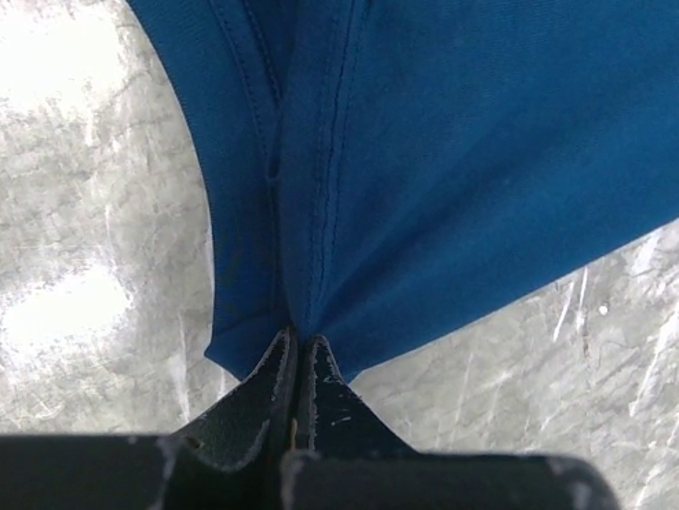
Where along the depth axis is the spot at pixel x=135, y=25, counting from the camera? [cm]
About 13.7 cm
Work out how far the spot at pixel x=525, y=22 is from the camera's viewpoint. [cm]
About 16.7 cm
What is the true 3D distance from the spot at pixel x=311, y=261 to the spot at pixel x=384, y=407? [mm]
About 67 mm
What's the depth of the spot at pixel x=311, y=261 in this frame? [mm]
About 165 mm
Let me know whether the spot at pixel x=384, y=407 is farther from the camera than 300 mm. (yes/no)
No
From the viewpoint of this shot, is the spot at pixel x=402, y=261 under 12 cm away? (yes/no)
No
